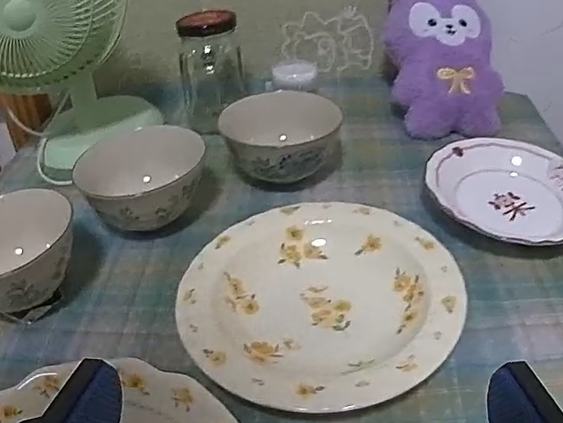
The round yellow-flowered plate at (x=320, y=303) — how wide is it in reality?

20.5 cm

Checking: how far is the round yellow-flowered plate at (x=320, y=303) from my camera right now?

39.5 cm

